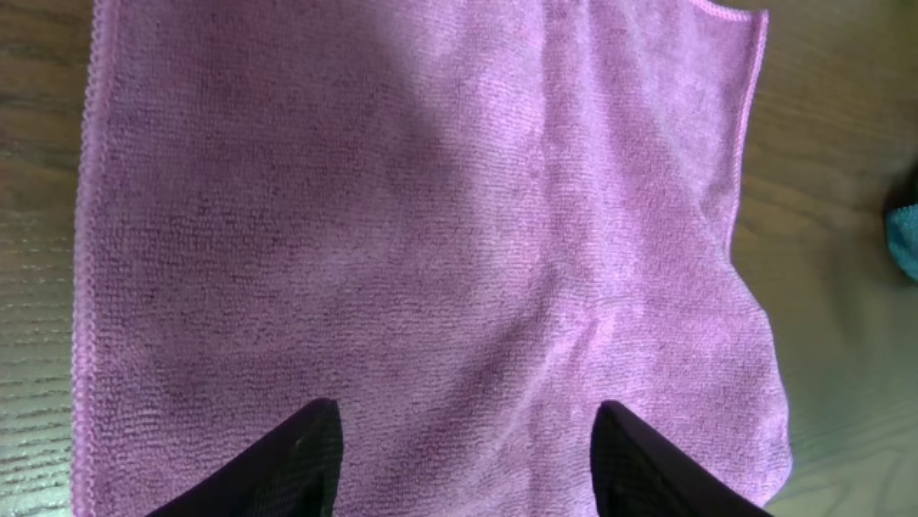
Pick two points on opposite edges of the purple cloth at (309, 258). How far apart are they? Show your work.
Real span ≈ 25.9 cm
Edges: (76, 258), (729, 258)
Span in pixels = 729 − 76 = 653 px
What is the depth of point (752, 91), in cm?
25.5
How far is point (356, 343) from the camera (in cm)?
16.0
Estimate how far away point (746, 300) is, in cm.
23.7
